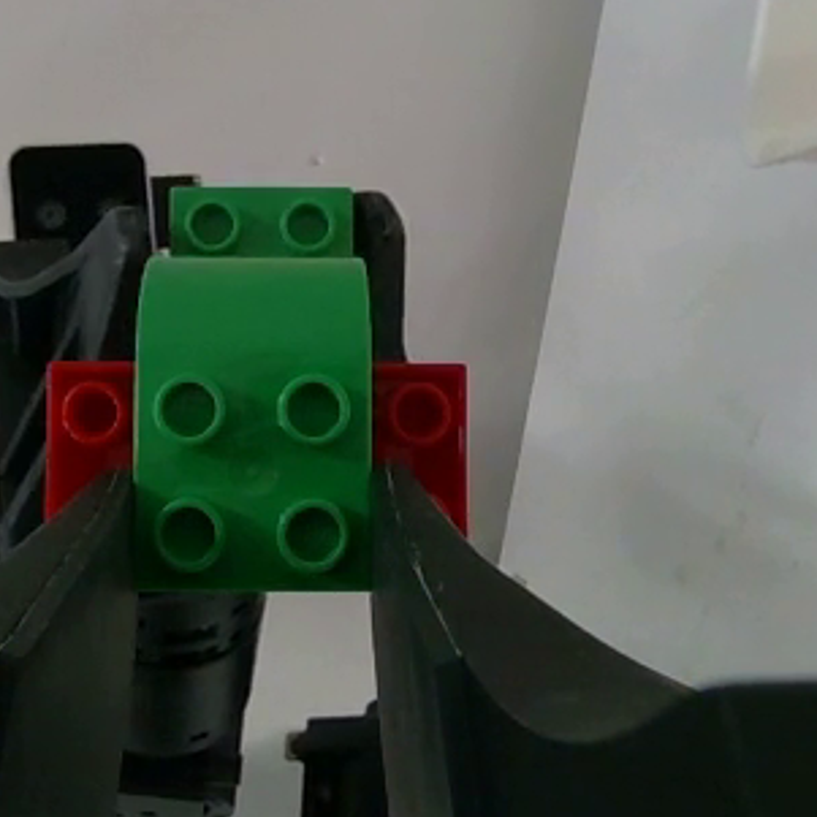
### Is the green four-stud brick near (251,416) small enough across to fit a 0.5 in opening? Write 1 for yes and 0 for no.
0

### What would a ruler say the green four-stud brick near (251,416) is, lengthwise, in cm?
4.5 cm.

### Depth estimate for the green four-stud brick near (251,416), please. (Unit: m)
0.140 m.

